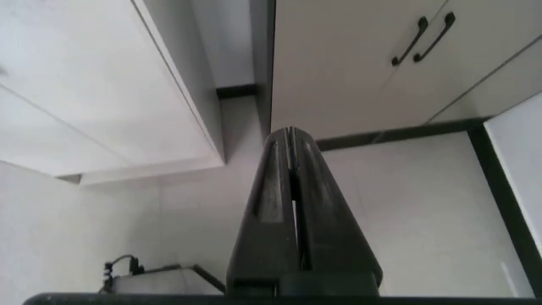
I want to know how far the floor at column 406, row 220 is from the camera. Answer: 114.9 cm.
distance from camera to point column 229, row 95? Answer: 122.0 cm.
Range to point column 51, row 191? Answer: 107.0 cm.
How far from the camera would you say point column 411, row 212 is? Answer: 115.8 cm.
